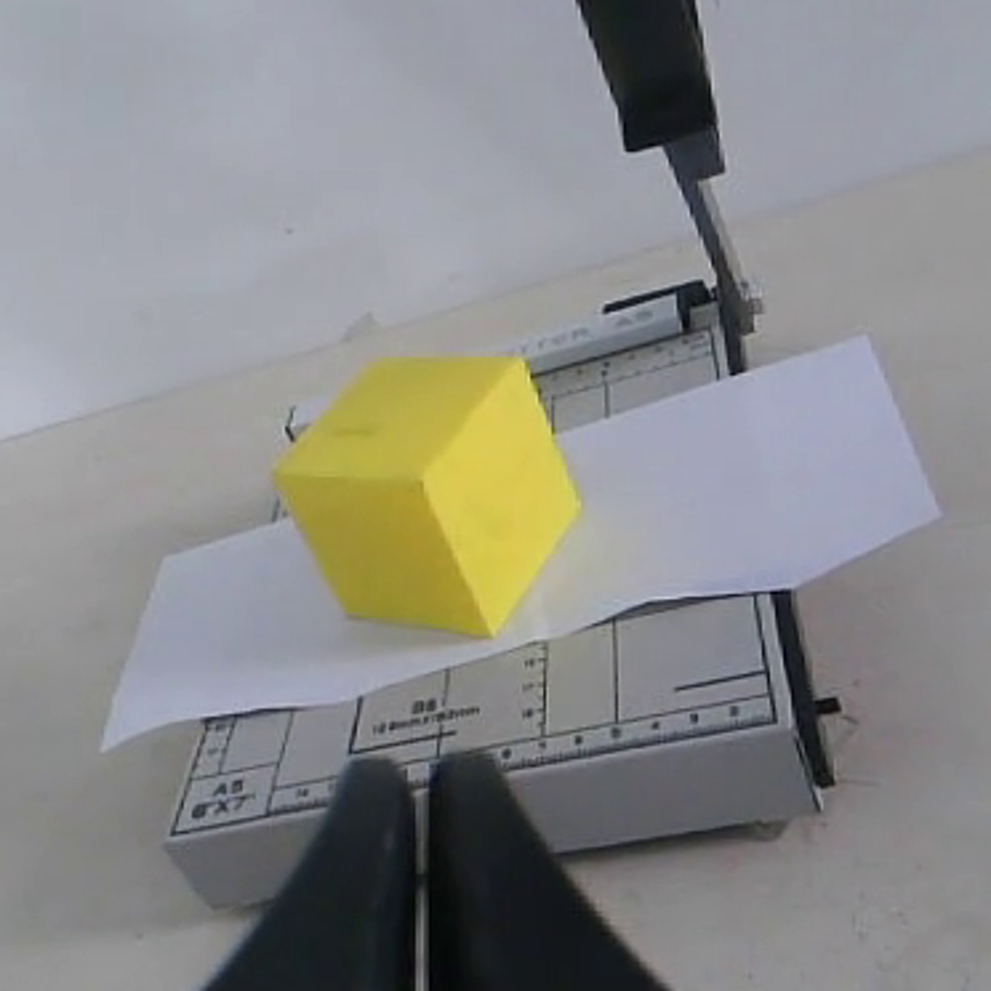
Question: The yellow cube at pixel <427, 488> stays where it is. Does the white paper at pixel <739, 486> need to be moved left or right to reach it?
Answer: left

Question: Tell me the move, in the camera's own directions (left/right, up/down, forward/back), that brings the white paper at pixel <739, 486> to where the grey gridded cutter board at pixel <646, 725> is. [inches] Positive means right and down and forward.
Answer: (-1.5, 2.4, -2.5)

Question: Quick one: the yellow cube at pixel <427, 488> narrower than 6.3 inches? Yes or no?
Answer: Yes

